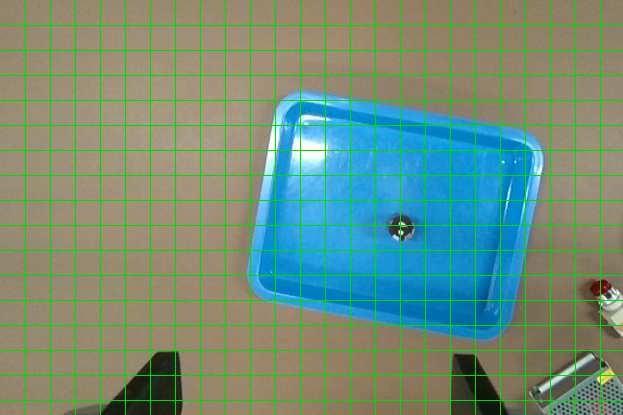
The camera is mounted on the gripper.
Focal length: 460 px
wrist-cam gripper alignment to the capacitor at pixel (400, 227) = 3.0 in to the right and 0.1 in up
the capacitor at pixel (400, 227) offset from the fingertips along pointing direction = 15.0 in
